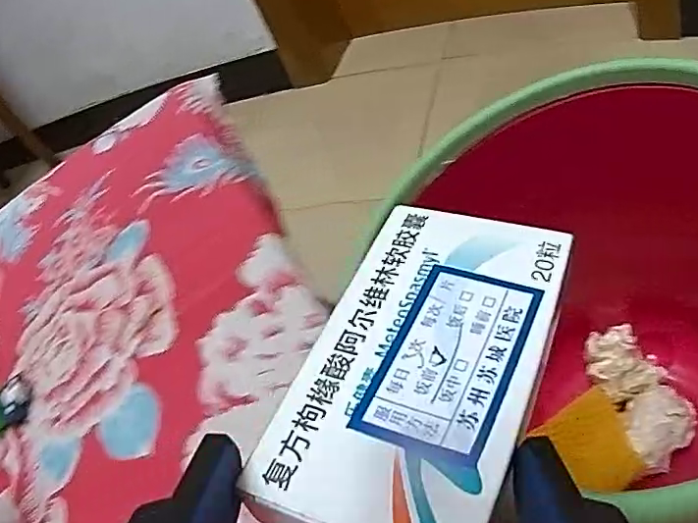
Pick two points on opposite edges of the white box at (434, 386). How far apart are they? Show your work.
Physical size ≈ 4.7 cm
Edges: (315, 345), (526, 419)
Size in pixels = √((526 − 315)² + (419 − 345)²) = 224 px
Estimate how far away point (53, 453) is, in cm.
24.0
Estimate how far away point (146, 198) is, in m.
0.349
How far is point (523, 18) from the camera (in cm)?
140.5
